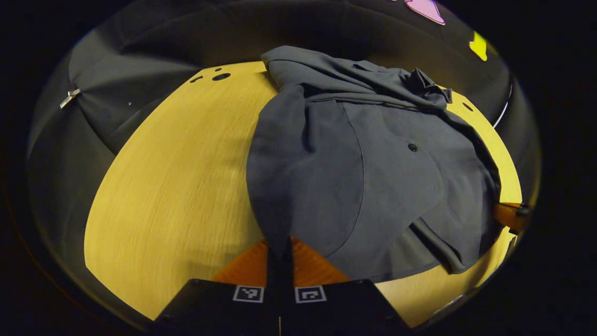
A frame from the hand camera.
(1) How far does the camera sit from the point at (209, 117)?
Solution: about 0.256 m
(2) If I drew a straight line from the point at (321, 65) to the point at (182, 51), how long would it be?
Solution: about 0.476 m
(3) What margin of depth does the point at (338, 150) have over the point at (337, 234)?
Solution: about 0.057 m
(4) What distance separates the point at (182, 51) from the camera?
Solution: about 0.338 m
(5) in the picture how much farther away the point at (201, 55) is than the point at (321, 65)
Solution: about 0.106 m
(6) How much is the distance from the point at (201, 55) to the point at (209, 117)?
Solution: about 0.387 m
